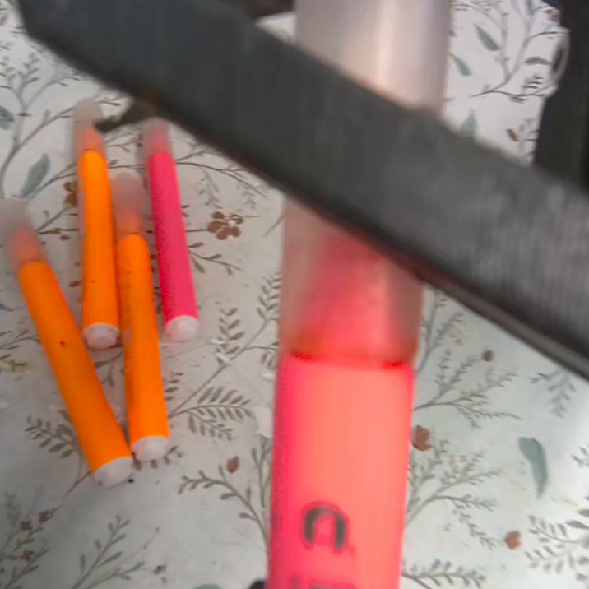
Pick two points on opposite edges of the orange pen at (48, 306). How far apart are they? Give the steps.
Actual size ≈ 13.6 cm
Opposite edges: (6, 199), (119, 482)
Apparent size = √((119 - 6)² + (482 - 199)²) = 305 px
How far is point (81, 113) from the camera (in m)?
0.300
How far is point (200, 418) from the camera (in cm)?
24.4
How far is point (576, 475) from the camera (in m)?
0.273
